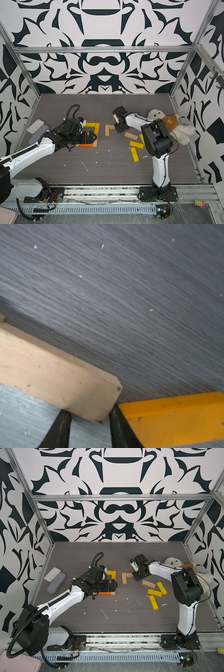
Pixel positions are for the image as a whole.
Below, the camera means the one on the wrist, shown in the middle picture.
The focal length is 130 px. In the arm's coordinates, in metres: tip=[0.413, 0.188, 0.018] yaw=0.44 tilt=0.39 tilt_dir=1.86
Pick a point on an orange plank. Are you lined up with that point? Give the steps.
Orange plank: at (182, 420)
Spot straight below the gripper: (94, 408)
Offset right in the image ≈ 0.063 m
Offset up in the image ≈ -0.005 m
Image right, in the arm's axes = (cos(yaw), sin(yaw)) = (cos(0.44), sin(0.44)) = (0.905, 0.426)
Image up, in the arm's axes = (-sin(yaw), cos(yaw)) = (-0.426, 0.905)
Move = offset right × image right + offset up × image up = 0.063 × (0.905, 0.426) + (-0.005) × (-0.426, 0.905) = (0.059, 0.022) m
New position = tip + move = (0.413, 0.188) + (0.059, 0.022) = (0.472, 0.210) m
Distance to move = √(0.059² + 0.022²) = 0.063 m
Lined up (within 0.02 m)? 0.063 ≥ 0.02, so no
